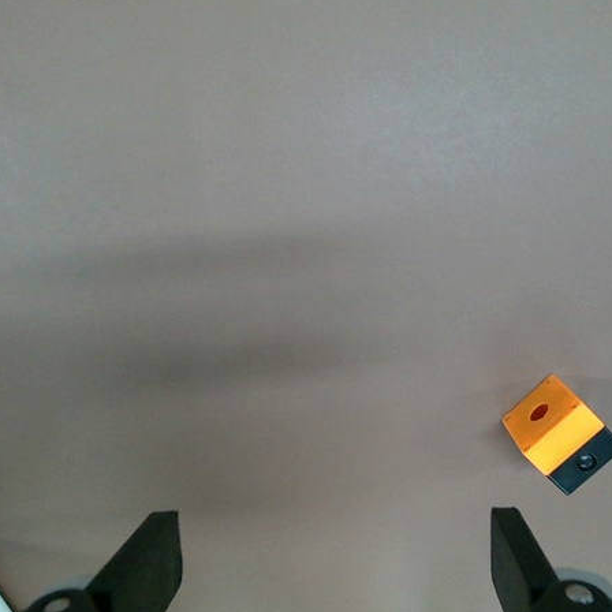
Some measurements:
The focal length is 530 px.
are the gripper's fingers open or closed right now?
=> wide open
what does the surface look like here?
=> it's a plain, smooth grey surface with some soft, blurry shadows on it.
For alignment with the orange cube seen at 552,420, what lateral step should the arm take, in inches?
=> 7.2 right
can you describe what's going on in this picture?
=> a dark two-fingered gripper is looking down at a mostly empty grey surface. over on the right there's a small orange and black block-like object with a round hole in it. nothing is between the fingers.
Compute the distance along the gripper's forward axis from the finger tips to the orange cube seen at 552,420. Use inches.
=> 12.5
